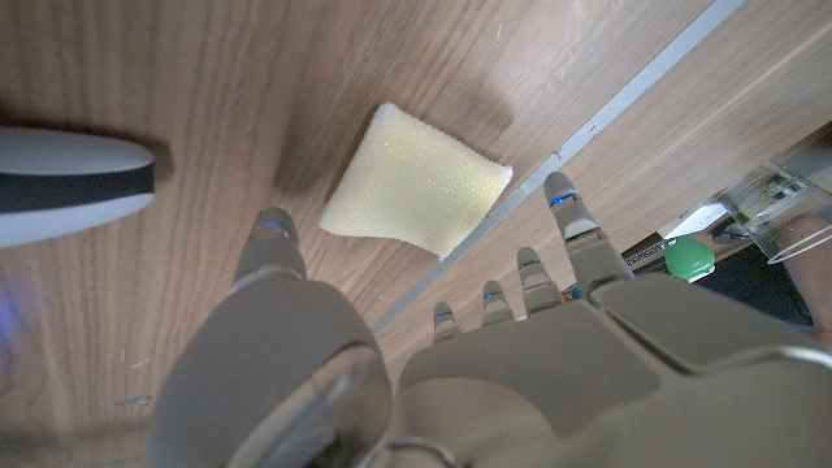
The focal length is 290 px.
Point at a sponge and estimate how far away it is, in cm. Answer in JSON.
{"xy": [420, 187], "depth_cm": 16.1}
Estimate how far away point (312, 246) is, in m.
0.205
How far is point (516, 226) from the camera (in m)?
0.264
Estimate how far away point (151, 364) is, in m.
0.263
